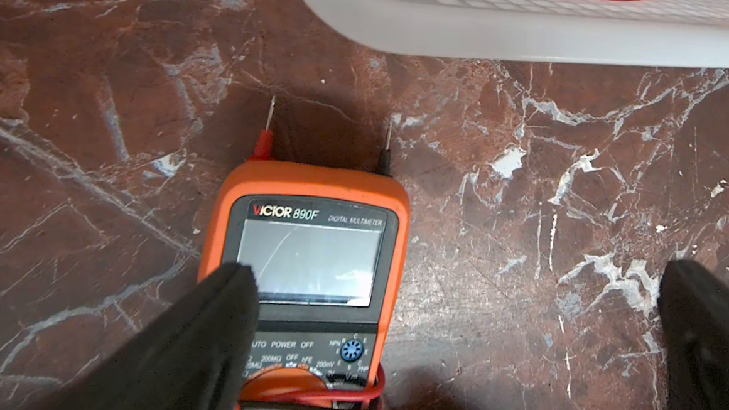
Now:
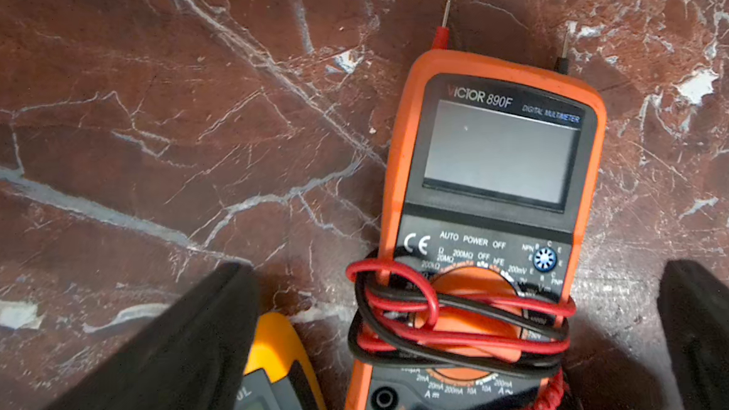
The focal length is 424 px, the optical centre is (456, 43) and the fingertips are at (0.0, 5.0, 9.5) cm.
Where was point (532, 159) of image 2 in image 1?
[338, 262]
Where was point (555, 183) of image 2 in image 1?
[361, 281]
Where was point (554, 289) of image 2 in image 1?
[361, 375]
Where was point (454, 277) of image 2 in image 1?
[263, 380]
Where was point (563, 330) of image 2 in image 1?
[372, 409]
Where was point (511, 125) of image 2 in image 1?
[317, 234]
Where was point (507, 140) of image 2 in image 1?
[313, 249]
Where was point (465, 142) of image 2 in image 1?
[271, 256]
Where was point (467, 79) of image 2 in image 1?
[273, 198]
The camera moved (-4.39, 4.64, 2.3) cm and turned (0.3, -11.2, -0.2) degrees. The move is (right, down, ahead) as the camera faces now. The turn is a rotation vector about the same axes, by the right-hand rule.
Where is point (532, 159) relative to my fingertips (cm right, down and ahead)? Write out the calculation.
Same point in image 1: (338, 262)
Lens distortion: small
With the camera's turn undone = (338, 262) rotated by (-0.3, 11.2, 0.2) degrees = (423, 257)
Parallax in x = 423 - 532 = -109 px
Pixels from centre = 423 - 456 = -33 px
Depth = (focal length × move right - pixels from centre × move ahead) / parallax = (424 × (-4.39) - (-33) × 2.3) / (-109) = (-1861.36 - (-75.9)) / (-109) = -1785.46 / (-109) = 16.4 cm
Right of the camera ≈ 2.9 cm
Down from the camera ≈ 4.2 cm
Offset = (right, down, depth) - fingertips = (2.9, 4.2, 16.4) - (0.0, 5.0, 9.5) = (2.9, -0.8, 6.9) cm
Would closing now pinch that exact spot? no
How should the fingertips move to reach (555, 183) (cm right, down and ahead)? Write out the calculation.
Same point in image 1: (361, 281)
Lens distortion: small
With the camera's turn undone = (361, 281) rotated by (-0.3, 11.2, 0.2) degrees = (444, 278)
Parallax in x = 444 - 555 = -111 px
Pixels from centre = 444 - 456 = -12 px
Depth = (focal length × move right - pixels from centre × move ahead) / parallax = (424 × (-4.39) - (-12) × 2.3) / (-111) = (-1861.36 - (-27.6)) / (-111) = -1833.76 / (-111) = 16.5 cm
Right of the camera ≈ 3.8 cm
Down from the camera ≈ 5.1 cm
Offset = (right, down, depth) - fingertips = (3.8, 5.1, 16.5) - (0.0, 5.0, 9.5) = (3.8, 0.1, 7.0) cm
Would closing now pinch that exact spot? no
